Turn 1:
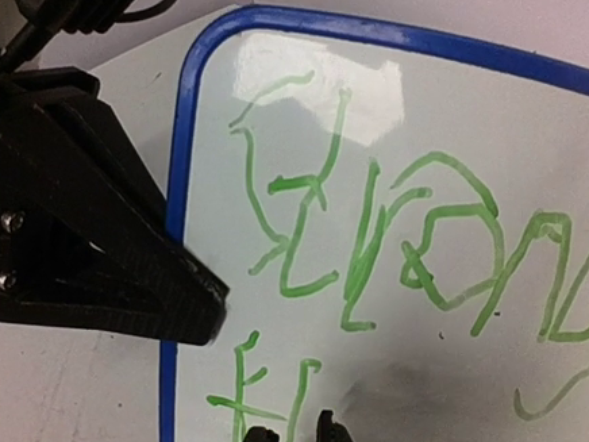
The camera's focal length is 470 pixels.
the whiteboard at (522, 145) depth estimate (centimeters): 9.3
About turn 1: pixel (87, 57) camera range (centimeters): 50.0
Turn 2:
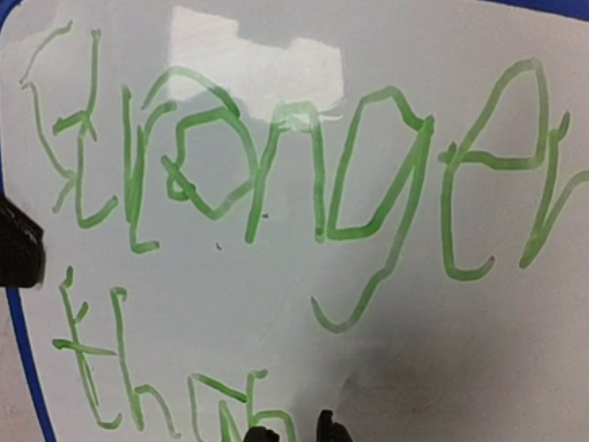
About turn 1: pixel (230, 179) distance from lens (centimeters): 11.6
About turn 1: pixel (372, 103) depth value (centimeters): 10.1
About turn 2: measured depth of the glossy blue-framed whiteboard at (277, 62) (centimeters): 10.0
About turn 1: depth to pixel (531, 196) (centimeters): 9.5
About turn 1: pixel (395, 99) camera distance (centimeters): 9.9
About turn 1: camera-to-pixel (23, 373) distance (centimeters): 24.7
